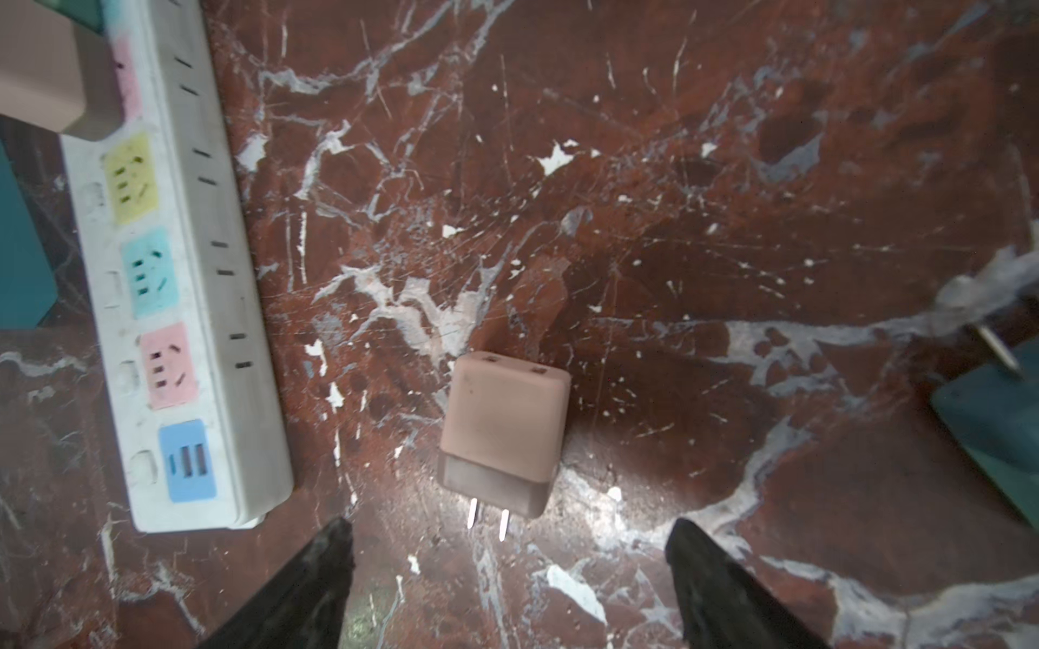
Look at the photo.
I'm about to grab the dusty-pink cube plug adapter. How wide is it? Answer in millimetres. 41
